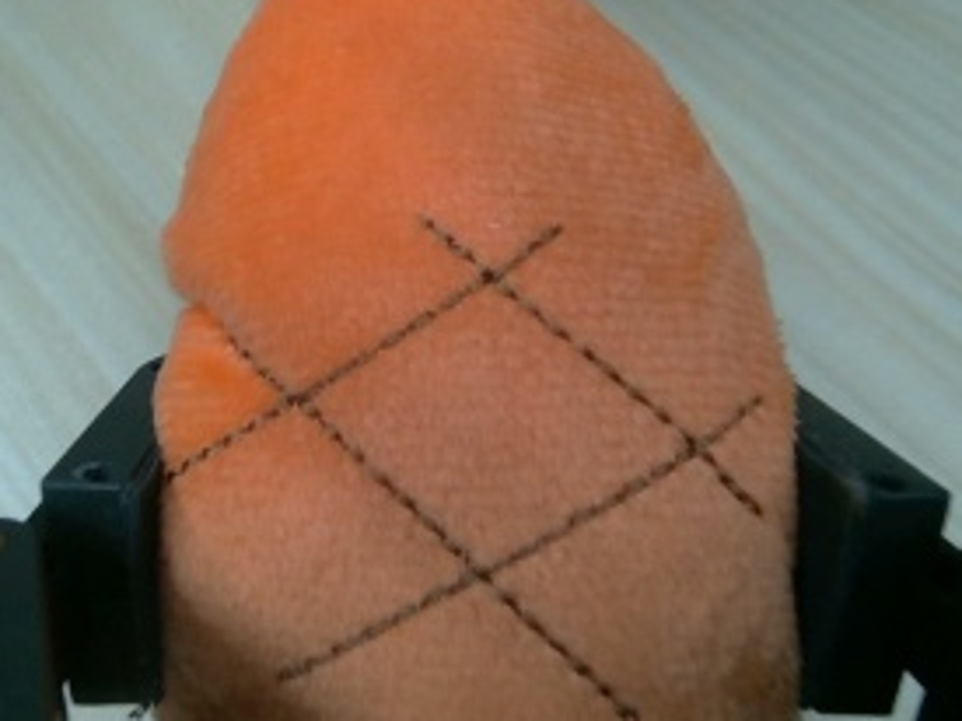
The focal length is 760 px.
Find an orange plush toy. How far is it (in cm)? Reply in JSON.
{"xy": [477, 407], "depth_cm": 6.7}
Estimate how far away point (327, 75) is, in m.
0.07
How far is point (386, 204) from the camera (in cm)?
7.0
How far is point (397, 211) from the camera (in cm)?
7.0
